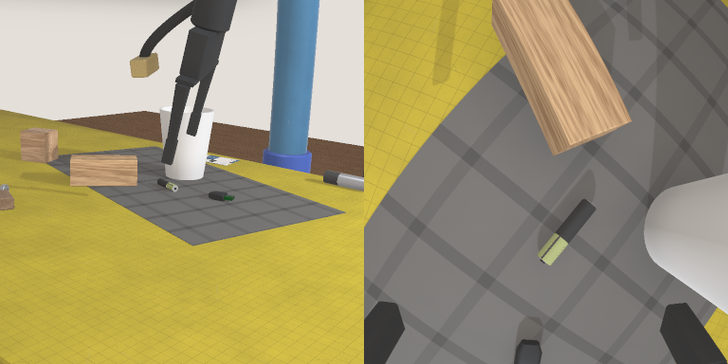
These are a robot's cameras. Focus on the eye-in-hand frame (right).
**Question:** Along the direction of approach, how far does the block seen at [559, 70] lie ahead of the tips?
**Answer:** 5.9 cm in the pointing direction.

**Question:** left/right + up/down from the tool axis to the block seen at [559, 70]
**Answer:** The offset is 1.3 cm right and 9.9 cm up.

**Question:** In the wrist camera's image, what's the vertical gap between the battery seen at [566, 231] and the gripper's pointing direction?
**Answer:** 1.1 cm up in the tool frame.

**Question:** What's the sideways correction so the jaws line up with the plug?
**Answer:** It comes to 0.5 cm left.

